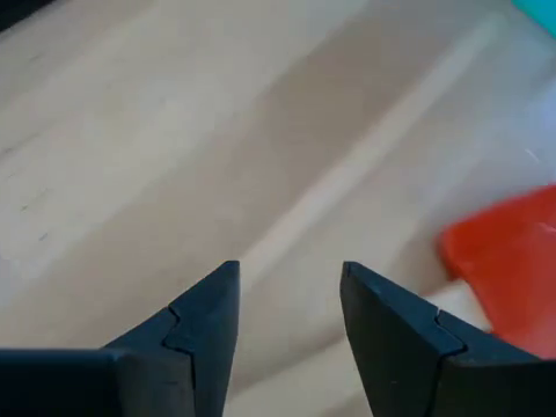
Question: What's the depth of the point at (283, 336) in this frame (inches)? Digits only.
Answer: 5.4

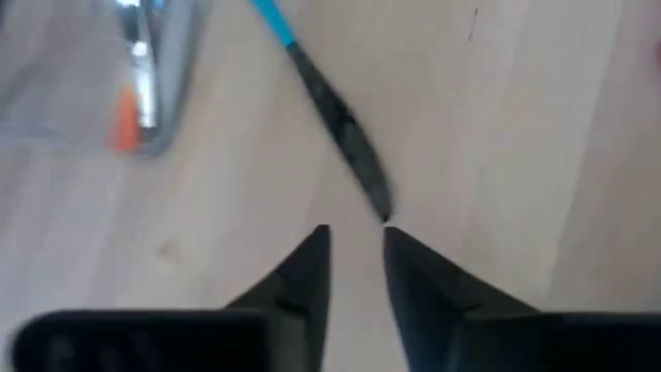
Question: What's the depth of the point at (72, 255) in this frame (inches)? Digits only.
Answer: 9.8

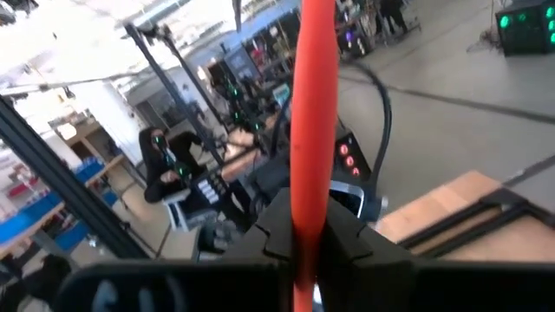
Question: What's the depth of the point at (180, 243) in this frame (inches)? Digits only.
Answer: 126.2

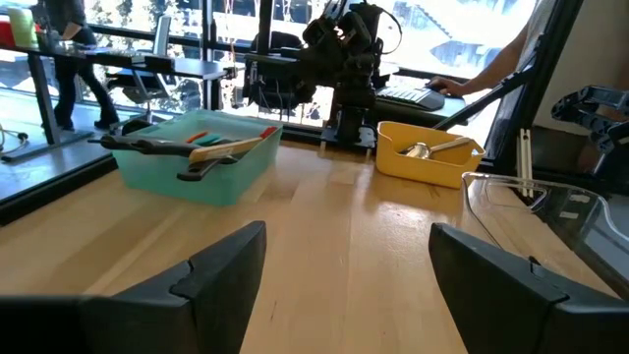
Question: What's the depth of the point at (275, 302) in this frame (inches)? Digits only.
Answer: 11.9

